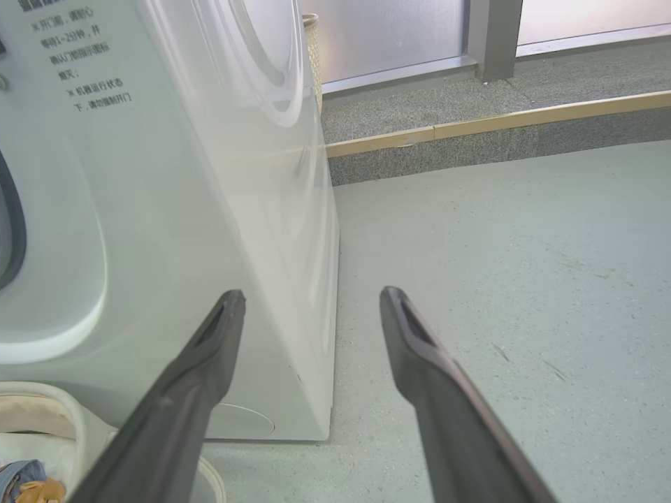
distance from point (284, 366) to point (625, 45)? (Unit: centimetres) A rough figure will do. Tell me briefly. About 130 centimetres.
What's the distance from my viewpoint to point (625, 45)? (Unit: centimetres) A rough figure will do. Tell me briefly. Approximately 98 centimetres.
Tell me if point (237, 424) is beyond 20 centimetres from the camera. (Y/N) Y
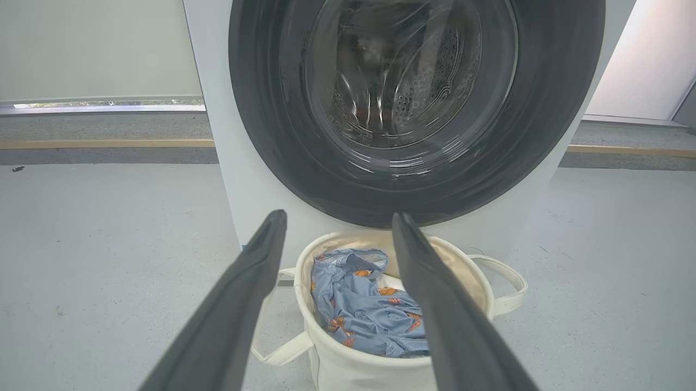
distance from point (328, 194) to point (116, 214)? (Unit: centimetres) A rough figure will do. Tell me briefly. About 83 centimetres.
What's the distance from my viewpoint to point (328, 194)? (Unit: centimetres) A rough figure will do. Tell me briefly. Approximately 44 centimetres.
Tell me if point (107, 182) is beyond 300 centimetres from the camera. (Y/N) N
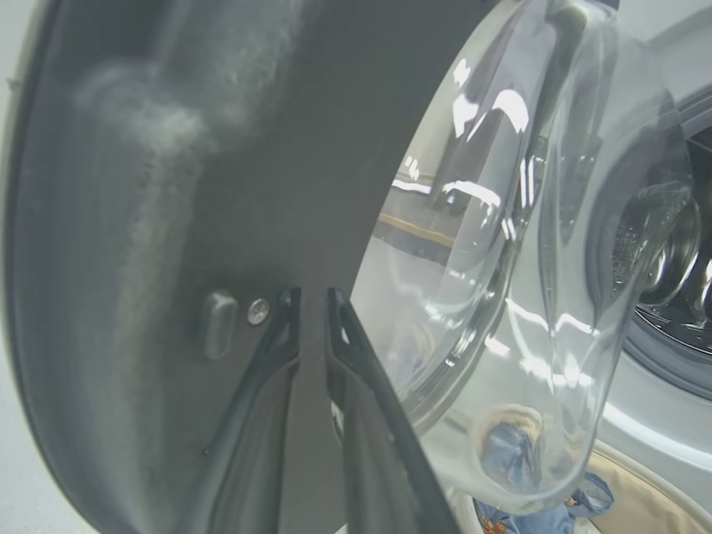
distance from point (663, 314) to point (699, 317)? (Unit: centimetres) A rough figure will do. Tell me briefly. About 3 centimetres.
What's the distance from my viewpoint to point (644, 320)? (Unit: centimetres) A rough figure will do. Tell me briefly. Approximately 44 centimetres.
Tell me if point (671, 515) is beyond 20 centimetres from the camera. (Y/N) Y
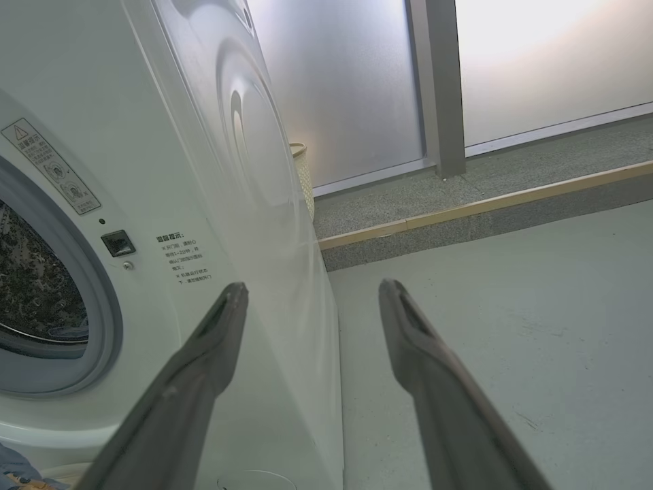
distance from point (532, 195) to point (93, 43)? (Unit: centimetres) A rough figure will do. Tell me briefly. About 103 centimetres.
What's the distance from my viewpoint to point (322, 210)? (Unit: centimetres) A rough figure will do. Tell me briefly. Approximately 117 centimetres.
Tell me if point (331, 152) is beyond 70 centimetres from the camera. (Y/N) Y
